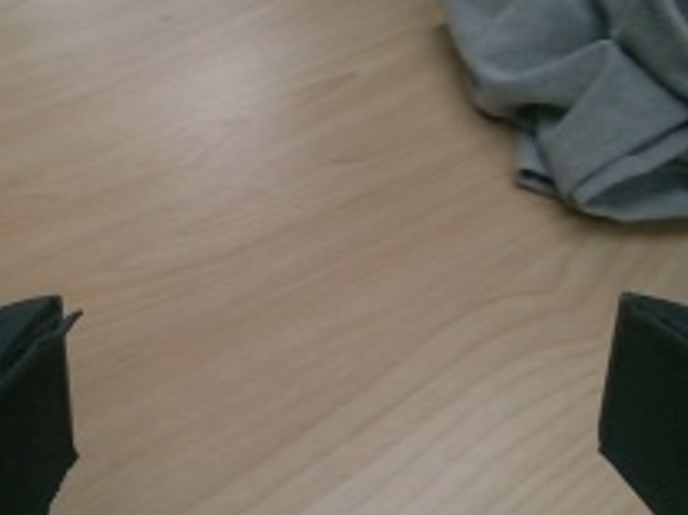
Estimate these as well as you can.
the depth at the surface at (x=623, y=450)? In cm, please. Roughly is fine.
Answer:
That's 10 cm.
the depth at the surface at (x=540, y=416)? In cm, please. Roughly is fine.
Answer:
That's 26 cm.
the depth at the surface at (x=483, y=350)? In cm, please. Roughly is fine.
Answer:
That's 27 cm.
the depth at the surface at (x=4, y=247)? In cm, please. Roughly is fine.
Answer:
That's 28 cm.
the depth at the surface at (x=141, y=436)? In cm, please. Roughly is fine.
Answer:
That's 23 cm.
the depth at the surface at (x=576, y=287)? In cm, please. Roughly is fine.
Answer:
That's 30 cm.
